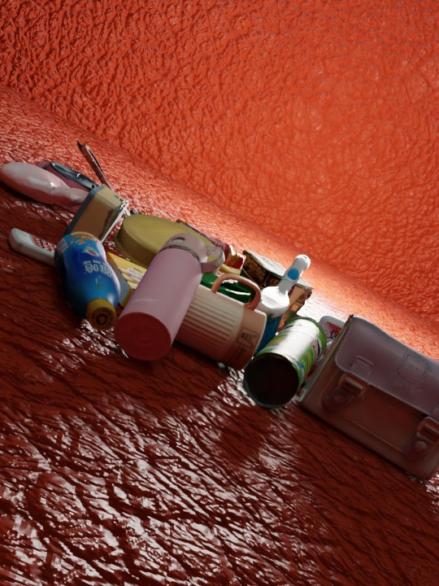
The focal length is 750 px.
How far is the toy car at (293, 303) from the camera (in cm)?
143.3
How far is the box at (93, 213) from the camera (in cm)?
120.8
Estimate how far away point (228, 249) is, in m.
1.61
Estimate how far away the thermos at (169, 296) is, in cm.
87.7
